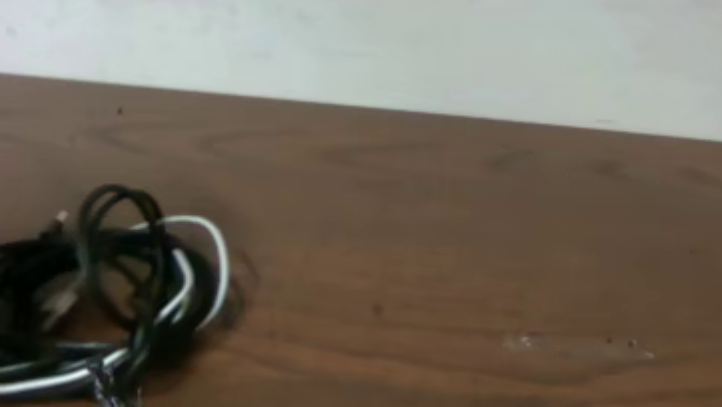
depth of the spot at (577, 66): 544 millimeters
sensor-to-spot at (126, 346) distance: 325 millimeters
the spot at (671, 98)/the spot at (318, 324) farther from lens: the spot at (671, 98)
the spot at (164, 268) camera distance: 364 millimeters
